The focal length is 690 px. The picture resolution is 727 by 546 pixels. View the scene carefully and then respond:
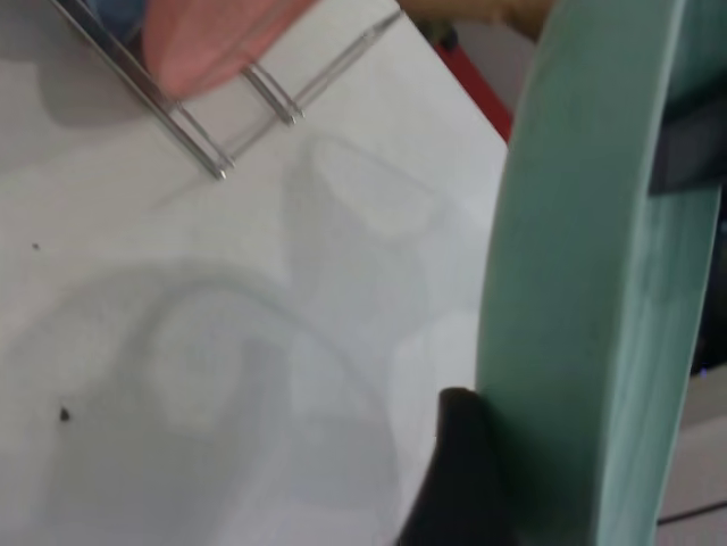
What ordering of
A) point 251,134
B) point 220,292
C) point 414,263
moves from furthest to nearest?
point 414,263, point 251,134, point 220,292

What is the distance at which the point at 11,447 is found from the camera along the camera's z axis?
21.7 cm

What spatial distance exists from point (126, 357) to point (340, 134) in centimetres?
23.3

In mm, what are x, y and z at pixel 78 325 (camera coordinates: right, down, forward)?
(-105, 16, 252)

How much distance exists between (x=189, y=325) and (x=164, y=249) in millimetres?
35

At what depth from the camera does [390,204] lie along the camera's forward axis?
454 mm

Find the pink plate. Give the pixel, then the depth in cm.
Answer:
(216, 40), 28.8 cm

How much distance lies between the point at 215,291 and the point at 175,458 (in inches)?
3.09

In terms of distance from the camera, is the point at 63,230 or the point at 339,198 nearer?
the point at 63,230

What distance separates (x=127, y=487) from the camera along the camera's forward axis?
9.39 inches

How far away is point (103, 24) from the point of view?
1.002 ft

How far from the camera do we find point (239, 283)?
32.0 cm

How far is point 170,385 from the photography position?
0.883ft

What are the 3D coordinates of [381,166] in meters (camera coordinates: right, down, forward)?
(0.006, -0.077, 0.466)

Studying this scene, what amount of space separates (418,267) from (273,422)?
0.177 m

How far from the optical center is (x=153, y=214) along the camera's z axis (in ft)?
0.988

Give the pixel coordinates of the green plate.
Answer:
(590,297)

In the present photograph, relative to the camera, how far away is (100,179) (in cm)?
28.9

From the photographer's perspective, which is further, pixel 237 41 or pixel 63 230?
pixel 237 41
